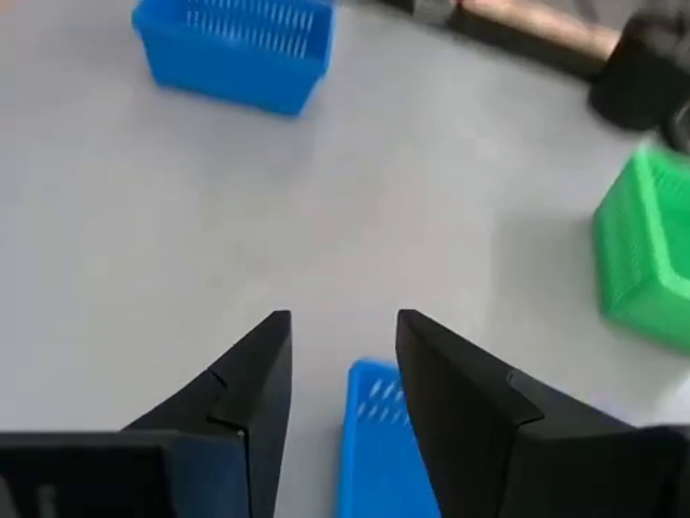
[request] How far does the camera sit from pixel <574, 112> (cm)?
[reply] 55.8 centimetres.
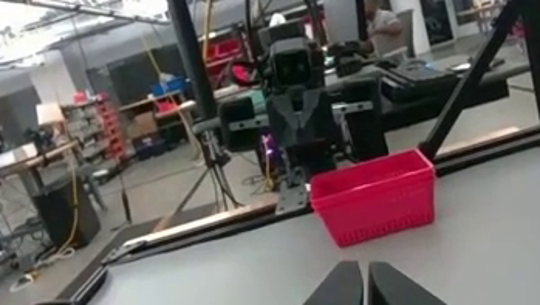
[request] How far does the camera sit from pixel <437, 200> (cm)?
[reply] 53.6 centimetres.
